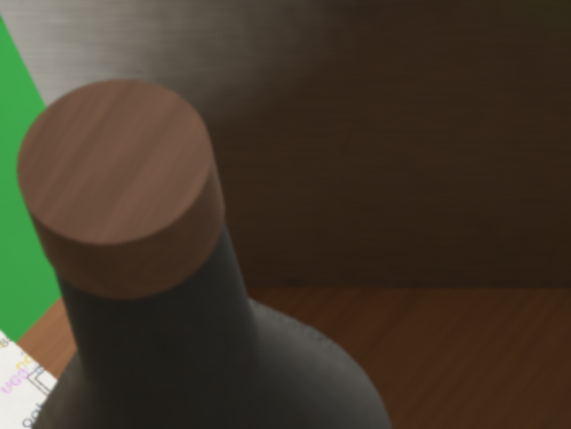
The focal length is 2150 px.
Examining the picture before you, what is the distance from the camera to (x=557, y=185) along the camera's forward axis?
0.579 metres

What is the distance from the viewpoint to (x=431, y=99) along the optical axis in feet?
1.744

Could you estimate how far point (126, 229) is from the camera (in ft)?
1.071

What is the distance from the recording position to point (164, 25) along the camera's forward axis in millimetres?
500

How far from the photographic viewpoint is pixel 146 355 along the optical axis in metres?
0.356

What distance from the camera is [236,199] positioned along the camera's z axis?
1.964 ft

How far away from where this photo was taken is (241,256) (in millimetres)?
640
